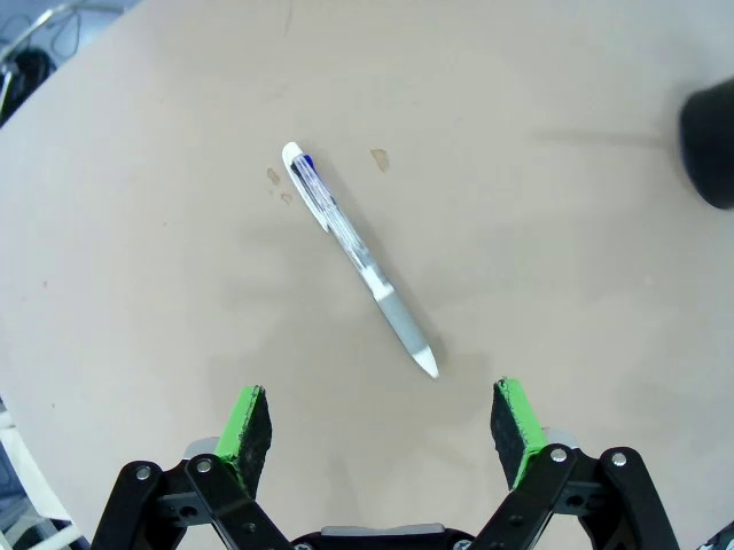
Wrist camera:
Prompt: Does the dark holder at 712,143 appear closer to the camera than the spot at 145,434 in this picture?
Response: Yes.

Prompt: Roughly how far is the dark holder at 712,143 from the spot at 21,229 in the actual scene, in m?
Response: roughly 0.449 m

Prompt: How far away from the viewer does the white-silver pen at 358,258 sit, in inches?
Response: Looks like 8.0 in.

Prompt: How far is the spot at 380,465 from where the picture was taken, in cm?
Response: Roughly 21.8 cm from the viewpoint.

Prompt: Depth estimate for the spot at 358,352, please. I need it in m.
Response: Roughly 0.213 m.

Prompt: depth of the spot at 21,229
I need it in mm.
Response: Its depth is about 224 mm.

